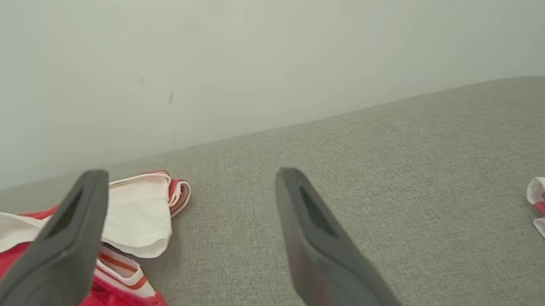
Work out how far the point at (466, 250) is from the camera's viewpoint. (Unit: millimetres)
268 mm, roughly.

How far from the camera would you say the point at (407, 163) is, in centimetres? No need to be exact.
35 cm.

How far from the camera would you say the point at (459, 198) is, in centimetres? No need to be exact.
31 cm.

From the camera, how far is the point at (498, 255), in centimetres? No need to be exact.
Looks like 26 cm.

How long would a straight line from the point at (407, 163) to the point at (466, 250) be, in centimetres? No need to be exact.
That's roughly 10 cm.

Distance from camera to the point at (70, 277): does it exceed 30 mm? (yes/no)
Yes.

